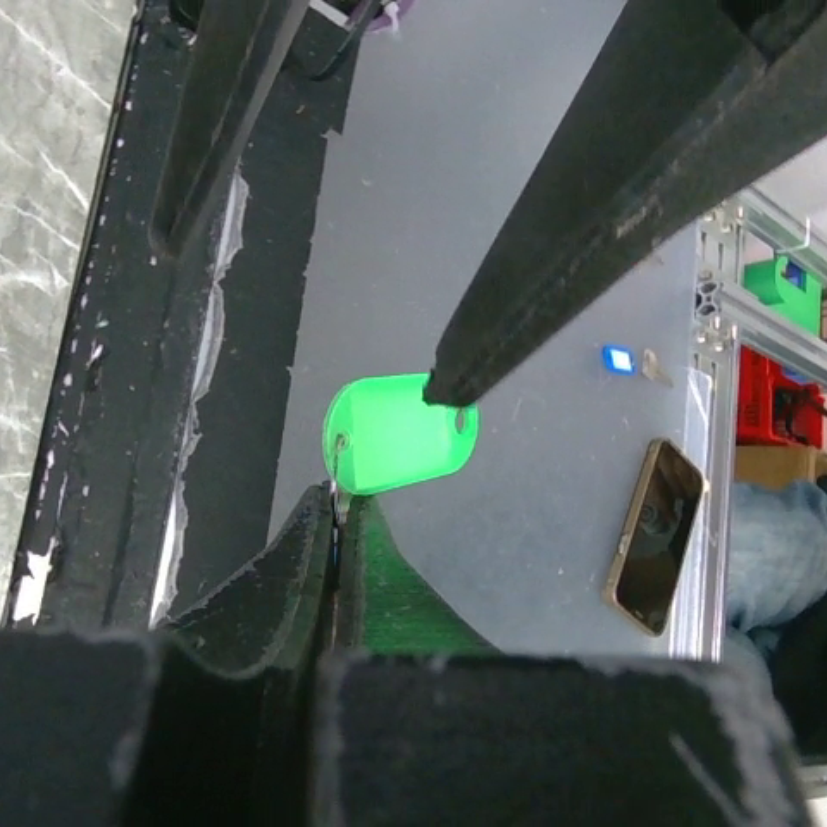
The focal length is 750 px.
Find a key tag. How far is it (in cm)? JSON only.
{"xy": [397, 440], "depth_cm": 14.2}
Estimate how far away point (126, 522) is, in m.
0.36
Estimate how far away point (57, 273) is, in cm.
34.7
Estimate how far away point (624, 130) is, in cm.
9.1
